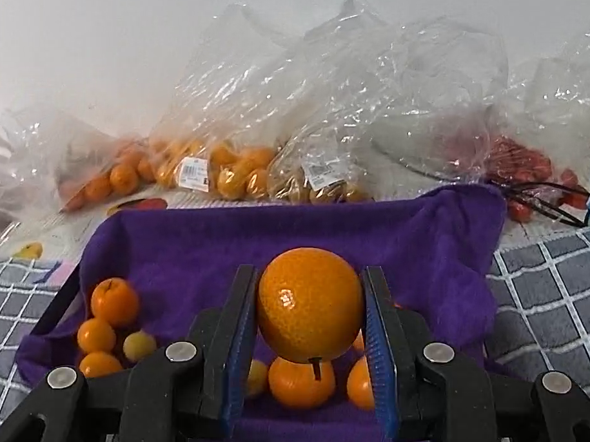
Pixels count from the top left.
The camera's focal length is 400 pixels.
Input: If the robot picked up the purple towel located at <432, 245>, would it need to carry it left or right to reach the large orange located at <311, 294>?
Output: Left.
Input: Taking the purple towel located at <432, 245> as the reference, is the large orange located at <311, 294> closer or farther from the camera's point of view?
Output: Closer.
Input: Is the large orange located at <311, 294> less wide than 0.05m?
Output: Yes.
